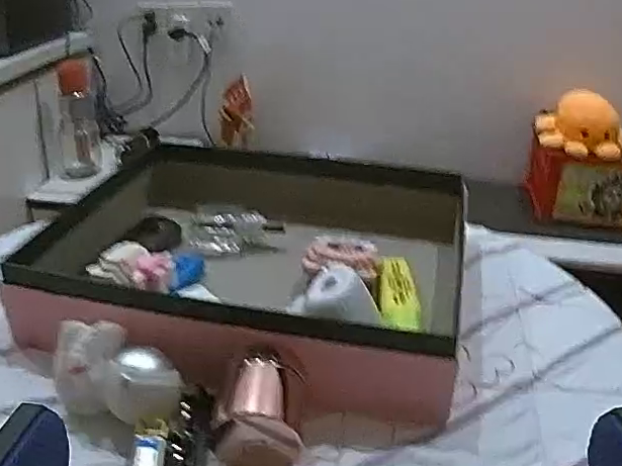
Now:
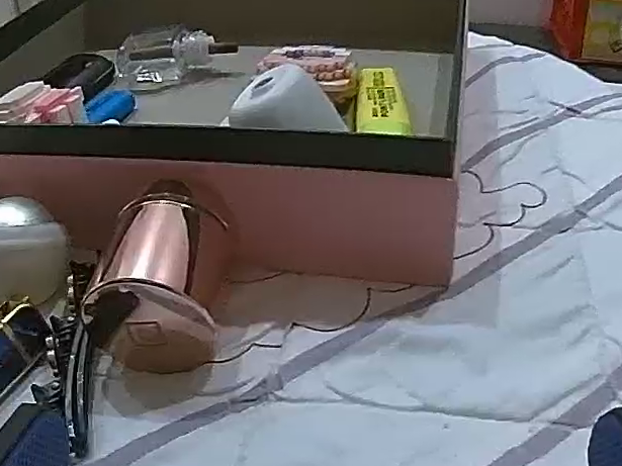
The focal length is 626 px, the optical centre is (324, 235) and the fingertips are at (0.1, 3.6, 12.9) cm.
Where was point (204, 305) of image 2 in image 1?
[296, 433]
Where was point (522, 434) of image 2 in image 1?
out of view
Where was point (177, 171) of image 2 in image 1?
[265, 339]
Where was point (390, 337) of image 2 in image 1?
[409, 457]
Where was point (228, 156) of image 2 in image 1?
[303, 332]
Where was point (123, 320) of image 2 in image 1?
[237, 439]
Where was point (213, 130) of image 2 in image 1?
[296, 317]
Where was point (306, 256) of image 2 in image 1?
[352, 401]
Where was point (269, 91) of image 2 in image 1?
[332, 288]
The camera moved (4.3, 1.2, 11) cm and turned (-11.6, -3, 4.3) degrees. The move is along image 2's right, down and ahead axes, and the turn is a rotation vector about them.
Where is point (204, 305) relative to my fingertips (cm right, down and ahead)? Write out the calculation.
Match in image 1: (296, 433)
Lens distortion: small
Corrected for the turn = (296, 433) rotated by (11.6, 3, -4.3) degrees = (339, 301)
Parallax in x = 339 - 204 = 135 px
Pixels from centre = 339 - 324 = 15 px
Depth = (focal length · move right - pixels from centre · move ahead) / parallax = (626 · 4.3 - 15 · 11) / 135 = (2691.8 - 165) / 135 = 2526.8 / 135 = 18.7 cm
Right of the camera = (x - centre x) · depth / focal length = (204 - 324) · 18.7 / 626 = -3.6 cm
Down from the camera = (y - centre y) · depth / focal length = (305 - 235) · 18.7 / 626 = 2.1 cm
From the fingertips = (right, down, depth) - fingertips = (-3.6, 2.1, 18.7) - (0.1, 3.6, 12.9) = (-3.7, -1.5, 5.8) cm
Between the fingers? no
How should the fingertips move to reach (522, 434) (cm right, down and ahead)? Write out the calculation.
Match in image 1: out of view, so can't triangulate
Depth ≈ 16.5 cm
Right of the camera ≈ 5.6 cm
Down from the camera ≈ 5.6 cm
From the fingertips = (right, down, depth) - fingertips = (5.6, 5.6, 16.5) - (0.1, 3.6, 12.9) = (5.5, 2.0, 3.6) cm
Between the fingers? no
